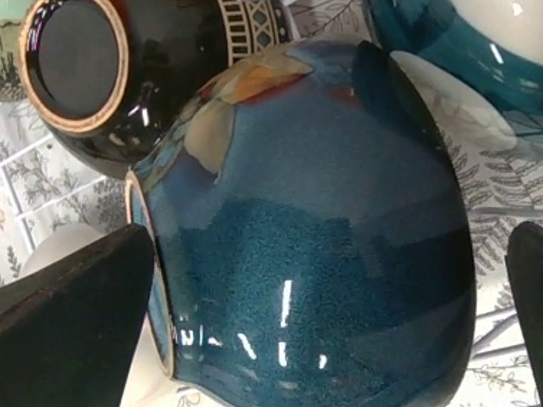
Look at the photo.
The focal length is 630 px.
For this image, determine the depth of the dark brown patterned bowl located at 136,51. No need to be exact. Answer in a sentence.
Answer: I'd say 8 inches.
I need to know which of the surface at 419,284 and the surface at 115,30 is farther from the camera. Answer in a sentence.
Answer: I'd go with the surface at 115,30.
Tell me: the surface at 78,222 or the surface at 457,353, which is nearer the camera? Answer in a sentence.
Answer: The surface at 457,353 sits closer.
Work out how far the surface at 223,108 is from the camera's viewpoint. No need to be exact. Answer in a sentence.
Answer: It's 6 inches away.
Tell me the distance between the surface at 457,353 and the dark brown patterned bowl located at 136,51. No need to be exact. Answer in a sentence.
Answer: It comes to 5 inches.
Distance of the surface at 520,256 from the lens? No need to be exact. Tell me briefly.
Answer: Somewhere near 5 inches.
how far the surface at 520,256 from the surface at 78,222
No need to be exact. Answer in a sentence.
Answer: I get 11 inches.
